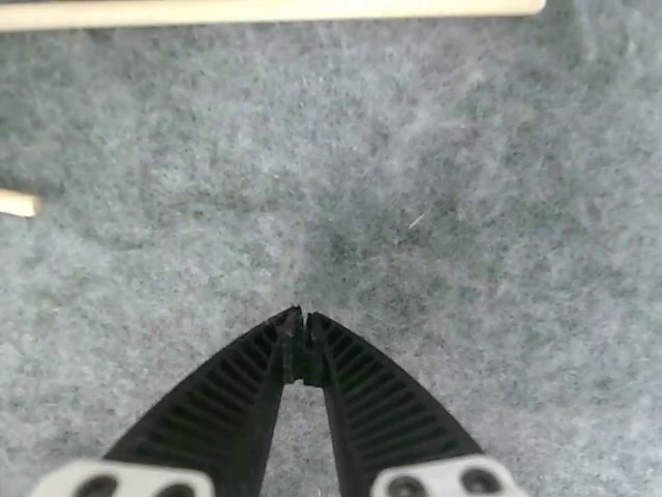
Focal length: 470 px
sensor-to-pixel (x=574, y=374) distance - 14 cm
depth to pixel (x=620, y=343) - 14 cm
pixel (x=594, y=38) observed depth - 12 cm
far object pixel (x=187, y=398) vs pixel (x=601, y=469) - pixel (x=601, y=469)
